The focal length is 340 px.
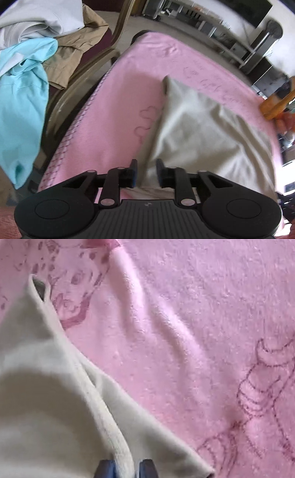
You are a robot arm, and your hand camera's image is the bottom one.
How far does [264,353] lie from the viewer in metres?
0.161

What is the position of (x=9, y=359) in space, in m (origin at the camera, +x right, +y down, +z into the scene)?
(-0.104, -0.001, 0.241)

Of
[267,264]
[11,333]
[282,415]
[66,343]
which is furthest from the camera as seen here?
[11,333]

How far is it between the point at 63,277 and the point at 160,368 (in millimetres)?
150

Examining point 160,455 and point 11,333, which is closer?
point 160,455

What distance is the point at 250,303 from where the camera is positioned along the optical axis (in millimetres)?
174

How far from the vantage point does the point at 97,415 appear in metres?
0.168

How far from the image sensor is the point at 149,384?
7.71 inches

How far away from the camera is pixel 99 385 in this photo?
18.7 cm

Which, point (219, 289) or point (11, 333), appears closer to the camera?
point (219, 289)

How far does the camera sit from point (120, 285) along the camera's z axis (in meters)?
0.240

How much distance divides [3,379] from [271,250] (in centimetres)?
19.9

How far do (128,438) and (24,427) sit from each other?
8.5 cm

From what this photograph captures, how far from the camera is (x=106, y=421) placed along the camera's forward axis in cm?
16.5

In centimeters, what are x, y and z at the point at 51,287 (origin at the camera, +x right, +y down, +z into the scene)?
(-8.8, -6.7, 30.0)

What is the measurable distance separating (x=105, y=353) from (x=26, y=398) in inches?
2.39

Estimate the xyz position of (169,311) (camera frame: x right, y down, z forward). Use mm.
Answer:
(13, -29, 205)

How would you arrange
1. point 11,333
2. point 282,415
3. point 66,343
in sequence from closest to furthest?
point 282,415, point 66,343, point 11,333

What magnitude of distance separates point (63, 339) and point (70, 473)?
0.303ft

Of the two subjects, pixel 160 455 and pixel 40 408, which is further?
pixel 40 408

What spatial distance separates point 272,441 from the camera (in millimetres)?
144

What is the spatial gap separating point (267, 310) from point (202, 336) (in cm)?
3.9

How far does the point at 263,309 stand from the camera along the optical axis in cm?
16.8
